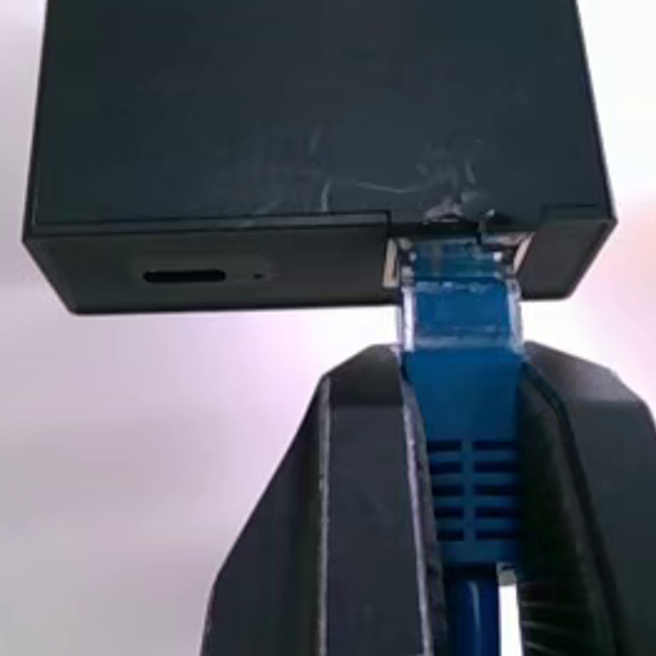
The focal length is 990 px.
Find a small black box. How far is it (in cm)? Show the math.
Pixel: (320, 93)
Edges: (38, 106), (589, 86)
Size in the image = √((589 − 38)² + (106 − 86)²) = 551 px
Physical size ≈ 5.6 cm
Distance = focal length × physical size / size in the image = 990 × 5.6 / 551 = 10.1 cm
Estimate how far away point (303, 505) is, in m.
0.071
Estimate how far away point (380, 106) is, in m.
0.099
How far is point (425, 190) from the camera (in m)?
0.095
